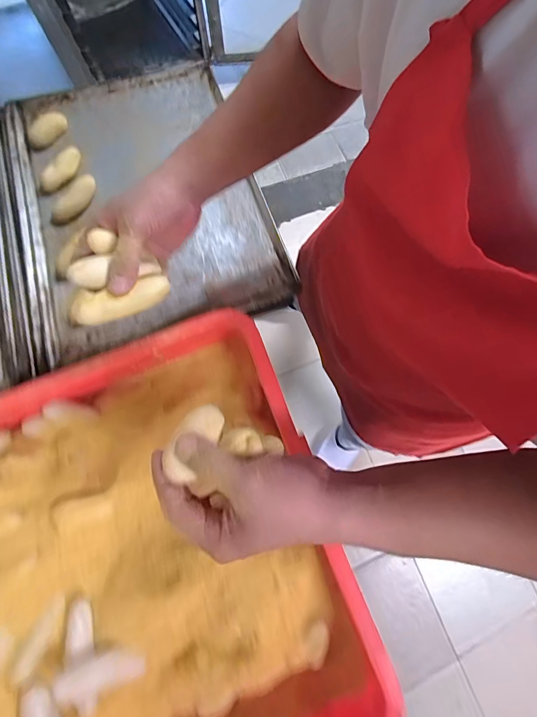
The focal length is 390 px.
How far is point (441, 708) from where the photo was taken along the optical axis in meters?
1.25

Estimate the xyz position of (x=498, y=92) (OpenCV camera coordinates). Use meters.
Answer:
(0.104, -0.121, 0.144)

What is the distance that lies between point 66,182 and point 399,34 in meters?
0.55

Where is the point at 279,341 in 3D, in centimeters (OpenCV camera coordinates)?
(4.4, -9.2, 141.1)

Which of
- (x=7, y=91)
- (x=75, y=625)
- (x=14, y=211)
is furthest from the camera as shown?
(x=7, y=91)

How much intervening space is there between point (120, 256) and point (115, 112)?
420mm

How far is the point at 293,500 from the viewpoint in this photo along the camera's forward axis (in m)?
0.31

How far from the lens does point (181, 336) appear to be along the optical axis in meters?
0.46

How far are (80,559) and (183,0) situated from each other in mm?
1870

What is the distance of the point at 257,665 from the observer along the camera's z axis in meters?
0.46

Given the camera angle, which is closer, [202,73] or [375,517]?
[375,517]

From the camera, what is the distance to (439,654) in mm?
1296

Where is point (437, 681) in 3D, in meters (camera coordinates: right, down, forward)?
(0.473, 0.834, 1.265)

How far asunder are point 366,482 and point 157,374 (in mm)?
303

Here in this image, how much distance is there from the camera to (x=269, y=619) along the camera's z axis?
444mm

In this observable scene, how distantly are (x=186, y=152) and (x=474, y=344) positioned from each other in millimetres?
307

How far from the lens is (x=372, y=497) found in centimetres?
32.5

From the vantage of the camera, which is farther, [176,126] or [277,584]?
[176,126]

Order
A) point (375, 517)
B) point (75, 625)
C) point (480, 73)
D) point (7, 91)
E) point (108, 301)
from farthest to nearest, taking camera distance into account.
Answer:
point (7, 91) > point (75, 625) > point (108, 301) > point (375, 517) > point (480, 73)

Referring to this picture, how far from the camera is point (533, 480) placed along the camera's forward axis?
12.12 inches

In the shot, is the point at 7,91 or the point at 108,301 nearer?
the point at 108,301

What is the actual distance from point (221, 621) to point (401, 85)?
495mm

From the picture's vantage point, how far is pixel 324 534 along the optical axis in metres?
0.32
